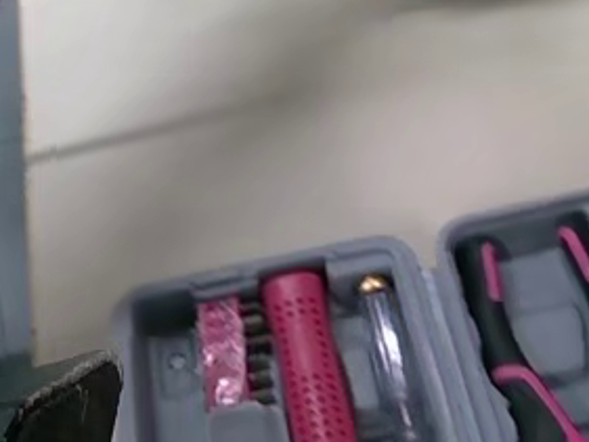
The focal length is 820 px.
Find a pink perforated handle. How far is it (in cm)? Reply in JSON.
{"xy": [317, 401], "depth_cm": 28.9}
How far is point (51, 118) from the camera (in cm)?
39.3
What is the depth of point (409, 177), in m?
0.355
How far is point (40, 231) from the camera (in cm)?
36.1
